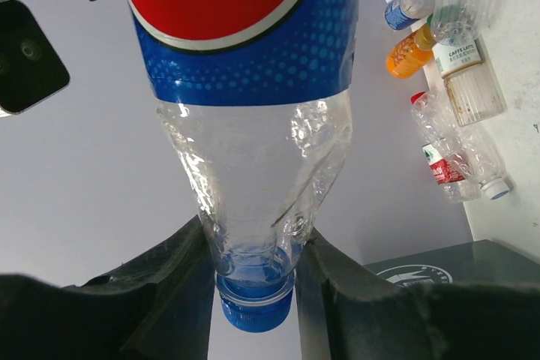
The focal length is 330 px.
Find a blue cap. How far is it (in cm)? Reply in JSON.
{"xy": [255, 314], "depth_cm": 11.7}
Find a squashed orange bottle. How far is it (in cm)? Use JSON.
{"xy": [412, 54], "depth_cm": 56.2}
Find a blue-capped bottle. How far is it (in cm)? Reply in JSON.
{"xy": [248, 71], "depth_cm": 6.2}
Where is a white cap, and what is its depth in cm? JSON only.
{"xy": [496, 189], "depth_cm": 48.3}
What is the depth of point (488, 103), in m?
0.443
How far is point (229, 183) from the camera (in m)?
0.078
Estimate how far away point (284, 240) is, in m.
0.095
